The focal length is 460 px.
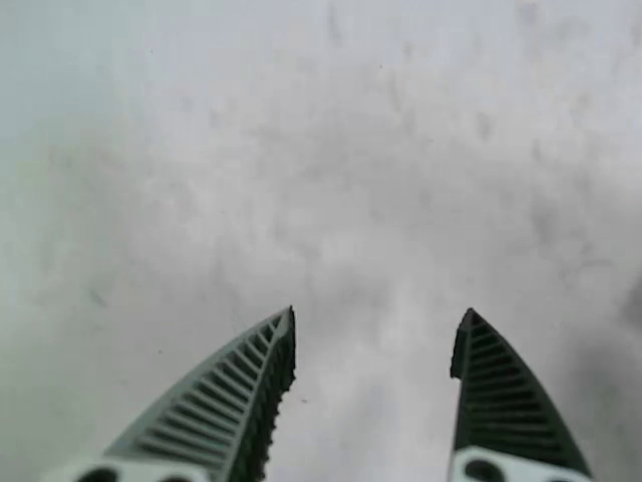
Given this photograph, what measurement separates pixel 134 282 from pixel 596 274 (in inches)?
5.93

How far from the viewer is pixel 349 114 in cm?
15.3

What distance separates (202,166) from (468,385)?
0.363 ft

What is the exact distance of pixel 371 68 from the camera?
15.2 cm

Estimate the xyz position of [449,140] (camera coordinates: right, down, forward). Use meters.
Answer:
(0.045, -0.031, 0.148)

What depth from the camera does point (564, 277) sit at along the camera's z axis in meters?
0.142

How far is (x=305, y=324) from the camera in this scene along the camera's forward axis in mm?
151

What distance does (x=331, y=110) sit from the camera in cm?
15.4

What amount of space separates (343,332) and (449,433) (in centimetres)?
4.5

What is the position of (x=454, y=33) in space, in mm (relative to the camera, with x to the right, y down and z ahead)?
(47, -65, 149)

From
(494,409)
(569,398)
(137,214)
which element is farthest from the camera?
(137,214)

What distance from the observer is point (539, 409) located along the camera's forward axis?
0.083 meters

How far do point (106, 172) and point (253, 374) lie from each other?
103 mm

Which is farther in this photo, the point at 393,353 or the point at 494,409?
the point at 393,353

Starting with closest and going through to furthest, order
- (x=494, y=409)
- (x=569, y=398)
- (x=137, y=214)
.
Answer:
(x=494, y=409) → (x=569, y=398) → (x=137, y=214)

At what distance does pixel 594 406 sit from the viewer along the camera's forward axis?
5.50 inches

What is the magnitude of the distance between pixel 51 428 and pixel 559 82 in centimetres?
20.6

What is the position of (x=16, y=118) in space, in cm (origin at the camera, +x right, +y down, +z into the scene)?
(-10.9, -4.3, 17.0)

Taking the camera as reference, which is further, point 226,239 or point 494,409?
point 226,239

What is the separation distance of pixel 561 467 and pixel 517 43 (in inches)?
4.94

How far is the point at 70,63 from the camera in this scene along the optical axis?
0.552ft

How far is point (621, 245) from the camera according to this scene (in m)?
0.140

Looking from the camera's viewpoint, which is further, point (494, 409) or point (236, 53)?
point (236, 53)
